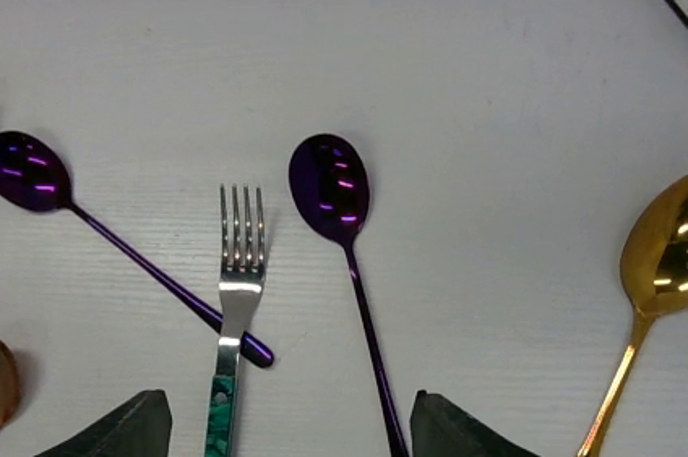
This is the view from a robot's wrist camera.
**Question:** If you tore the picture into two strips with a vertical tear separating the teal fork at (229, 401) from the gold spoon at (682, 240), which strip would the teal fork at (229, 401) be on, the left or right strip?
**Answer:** left

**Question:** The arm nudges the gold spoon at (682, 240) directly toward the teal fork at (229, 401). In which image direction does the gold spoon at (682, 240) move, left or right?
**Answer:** left

